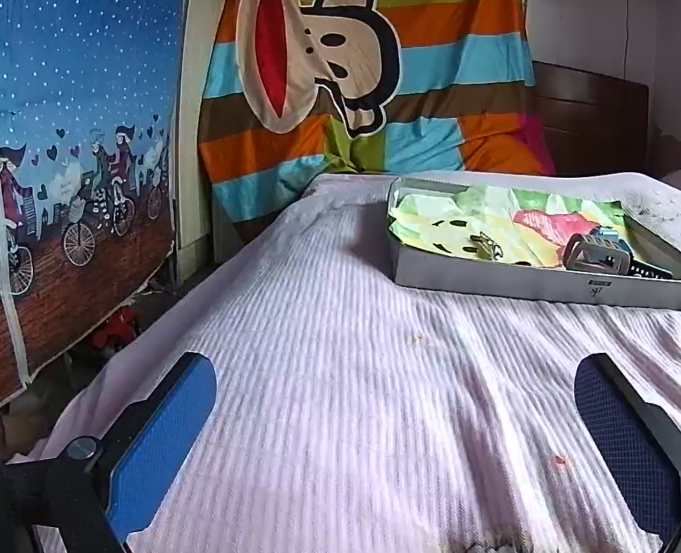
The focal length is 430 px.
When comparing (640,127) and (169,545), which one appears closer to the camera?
(169,545)

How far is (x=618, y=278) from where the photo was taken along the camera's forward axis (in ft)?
1.039

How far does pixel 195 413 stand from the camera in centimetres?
10.7

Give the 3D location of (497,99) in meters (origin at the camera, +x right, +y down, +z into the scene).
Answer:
(0.598, -0.682, 1.475)

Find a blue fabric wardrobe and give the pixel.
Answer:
(5,78)

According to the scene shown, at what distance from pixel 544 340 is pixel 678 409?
4.56 inches

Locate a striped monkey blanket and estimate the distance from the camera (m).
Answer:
(375, 43), 1.502 m

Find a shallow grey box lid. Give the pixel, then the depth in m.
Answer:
[550,284], 0.330 m

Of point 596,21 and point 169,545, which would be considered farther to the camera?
point 596,21

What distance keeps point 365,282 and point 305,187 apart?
1.108m

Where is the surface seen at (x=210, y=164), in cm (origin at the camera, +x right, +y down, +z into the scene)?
(-46.6, -38.4, 142.8)

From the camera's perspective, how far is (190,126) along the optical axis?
1.340 meters

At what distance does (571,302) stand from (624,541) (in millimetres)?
248

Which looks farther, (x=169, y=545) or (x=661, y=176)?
(x=661, y=176)

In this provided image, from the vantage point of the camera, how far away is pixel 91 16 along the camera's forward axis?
0.660 m

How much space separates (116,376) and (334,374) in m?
0.254

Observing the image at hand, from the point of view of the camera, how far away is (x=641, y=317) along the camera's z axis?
1.038ft

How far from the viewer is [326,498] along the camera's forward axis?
154 mm

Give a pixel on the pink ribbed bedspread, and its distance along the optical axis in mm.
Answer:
(389, 392), 218 mm

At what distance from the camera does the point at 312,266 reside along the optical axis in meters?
0.338

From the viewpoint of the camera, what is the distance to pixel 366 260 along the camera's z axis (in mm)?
365
